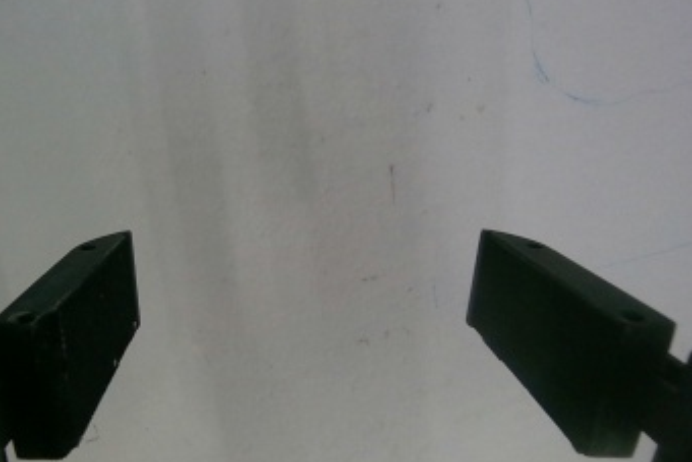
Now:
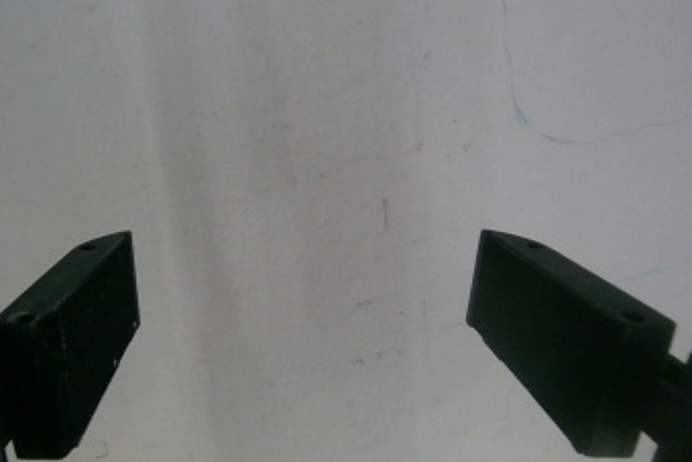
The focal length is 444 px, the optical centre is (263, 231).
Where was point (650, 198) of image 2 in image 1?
[682, 163]
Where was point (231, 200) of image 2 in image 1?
[224, 167]
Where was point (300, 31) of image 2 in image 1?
out of view
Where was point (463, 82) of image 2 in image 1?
[477, 35]
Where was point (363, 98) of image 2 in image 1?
[367, 54]
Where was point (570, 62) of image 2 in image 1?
[598, 11]
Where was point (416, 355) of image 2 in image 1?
[425, 333]
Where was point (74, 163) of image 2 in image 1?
[53, 127]
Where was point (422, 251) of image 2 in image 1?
[432, 222]
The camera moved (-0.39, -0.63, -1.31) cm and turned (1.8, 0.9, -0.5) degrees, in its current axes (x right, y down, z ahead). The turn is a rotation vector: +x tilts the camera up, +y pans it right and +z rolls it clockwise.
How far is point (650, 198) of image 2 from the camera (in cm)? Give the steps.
Same point in image 1: (682, 163)
Lens distortion: small
Corrected for the turn = (682, 163) rotated by (-1.8, -0.9, 0.5) degrees = (668, 182)
Disparity in x = 668 - 650 = 18 px
Pixels from centre = 668 - 263 = 405 px
Depth = (focal length * move right - pixels from centre * move ahead) / disparity = (444 * (-0.39) - 405 * (-1.31)) / 18 = (-173.16 - (-530.55)) / 18 = 357.39 / 18 = 19.9 cm
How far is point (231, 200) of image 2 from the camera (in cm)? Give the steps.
Same point in image 1: (224, 167)
Lens distortion: small
Corrected for the turn = (224, 167) rotated by (-1.8, -0.9, 0.5) degrees = (218, 181)
Disparity in y = 181 - 200 = -19 px
Pixels from centre = 181 - 231 = -50 px
Depth = (focal length * move down - pixels from centre * move ahead) / disparity = (444 * (-0.63) - (-50) * (-1.31)) / (-19) = (-279.72 - 65.5) / (-19) = -345.22 / (-19) = 18.2 cm
